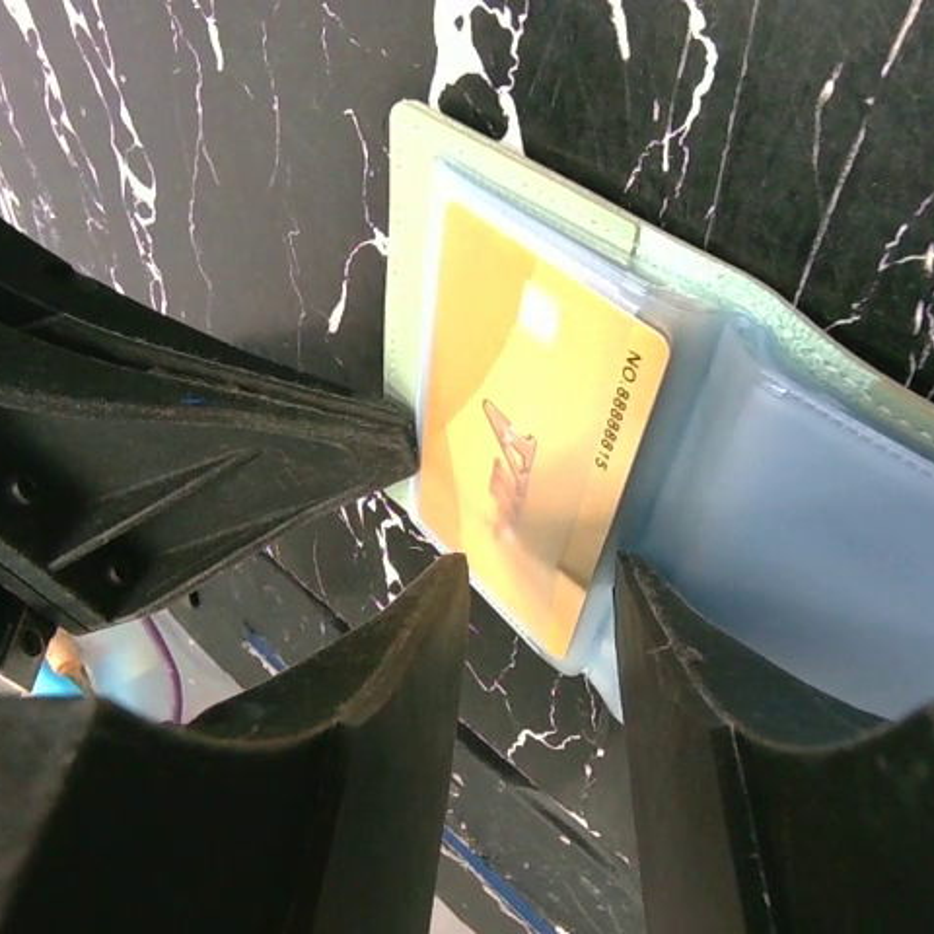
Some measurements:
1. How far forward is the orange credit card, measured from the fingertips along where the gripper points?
Around 2.1 centimetres forward.
